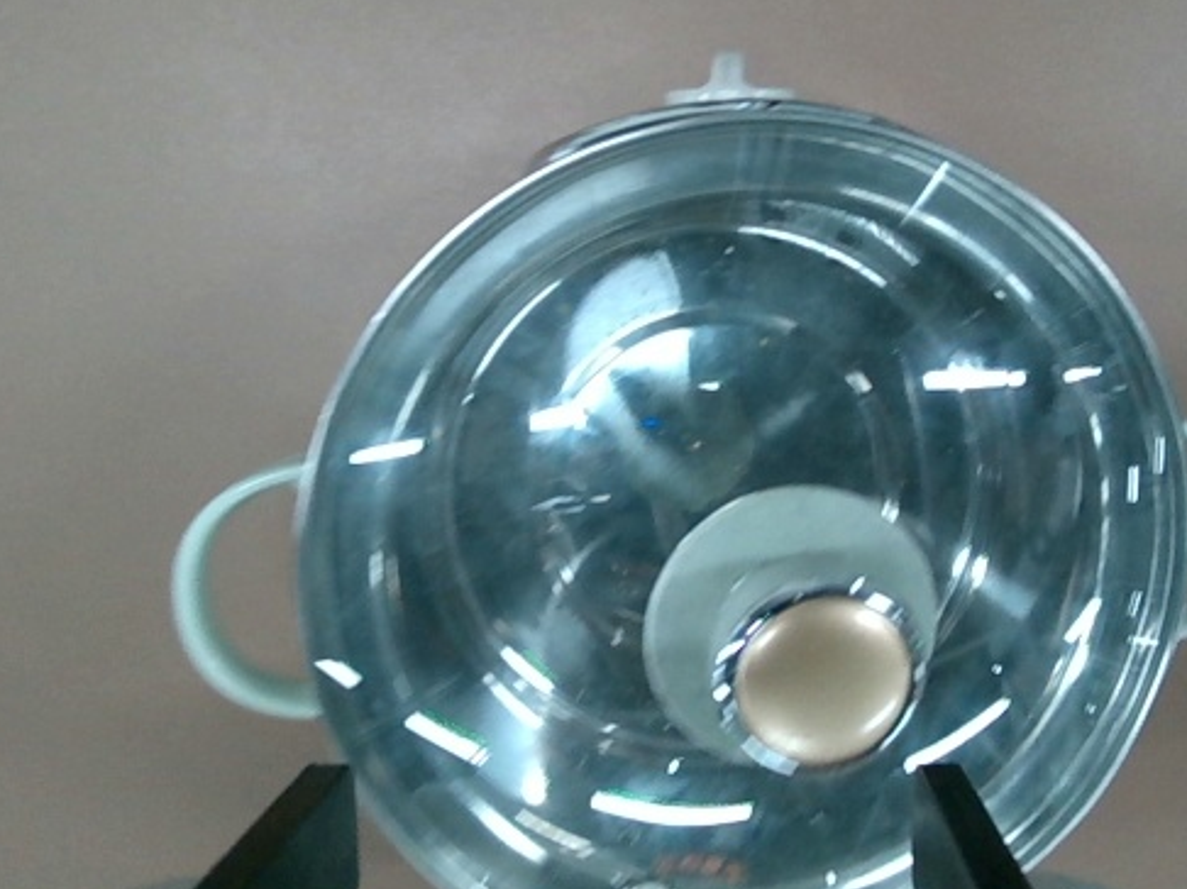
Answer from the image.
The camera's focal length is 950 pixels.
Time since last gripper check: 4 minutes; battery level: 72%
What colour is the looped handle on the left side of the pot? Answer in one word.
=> Green
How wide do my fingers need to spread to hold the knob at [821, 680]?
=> 3.5 centimeters
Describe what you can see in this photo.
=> A pot with a clear glass lid sits on a plain brownish surface, seen from above. The lid has a gold-coloured knob on a pale green base, and a pale green handle sticks out on the left. Two dark gripper fingers show at the bottom edge, and bright lights reflect off the glass.
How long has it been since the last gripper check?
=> It has been 4 minutes since the last gripper check.
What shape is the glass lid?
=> The glass lid is round.
